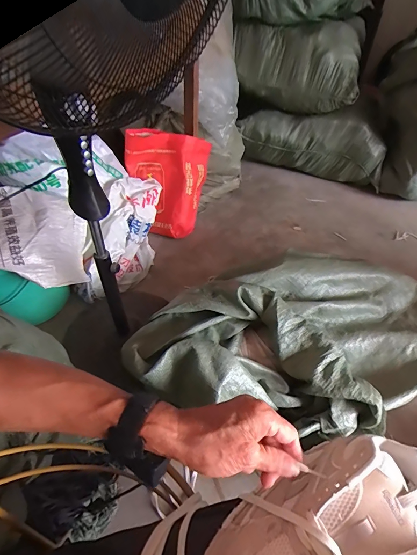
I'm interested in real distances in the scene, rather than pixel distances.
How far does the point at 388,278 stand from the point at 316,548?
836mm

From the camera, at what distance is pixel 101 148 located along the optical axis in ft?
3.442

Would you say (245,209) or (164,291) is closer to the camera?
(164,291)

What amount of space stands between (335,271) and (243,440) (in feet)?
2.427

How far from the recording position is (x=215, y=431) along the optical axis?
0.281 metres

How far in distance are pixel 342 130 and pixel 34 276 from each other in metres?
1.482

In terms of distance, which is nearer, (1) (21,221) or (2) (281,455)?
(2) (281,455)

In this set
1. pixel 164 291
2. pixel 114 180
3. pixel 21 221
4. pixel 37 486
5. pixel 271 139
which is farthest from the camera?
pixel 271 139

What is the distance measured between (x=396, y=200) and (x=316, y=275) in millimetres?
1075

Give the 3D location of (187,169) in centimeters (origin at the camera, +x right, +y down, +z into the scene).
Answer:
(-8.3, -42.1, 121.1)

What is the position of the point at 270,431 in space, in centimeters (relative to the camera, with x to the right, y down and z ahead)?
(6.0, 14.9, 29.9)

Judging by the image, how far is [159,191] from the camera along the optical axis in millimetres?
1191

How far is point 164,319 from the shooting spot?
0.853 metres

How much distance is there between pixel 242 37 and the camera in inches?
54.51

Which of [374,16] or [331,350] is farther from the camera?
[374,16]

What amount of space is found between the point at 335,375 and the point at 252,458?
19.37 inches

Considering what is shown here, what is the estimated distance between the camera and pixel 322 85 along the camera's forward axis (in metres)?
1.391

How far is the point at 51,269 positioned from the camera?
0.819 meters

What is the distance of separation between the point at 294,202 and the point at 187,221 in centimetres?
58.6

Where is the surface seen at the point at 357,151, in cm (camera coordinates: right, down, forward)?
(73.7, -62.5, 153.8)

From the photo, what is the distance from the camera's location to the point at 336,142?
1.542 meters

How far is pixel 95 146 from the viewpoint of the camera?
102.4 centimetres

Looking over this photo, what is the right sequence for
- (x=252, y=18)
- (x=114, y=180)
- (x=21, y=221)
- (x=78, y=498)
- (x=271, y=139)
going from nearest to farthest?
1. (x=78, y=498)
2. (x=21, y=221)
3. (x=114, y=180)
4. (x=252, y=18)
5. (x=271, y=139)
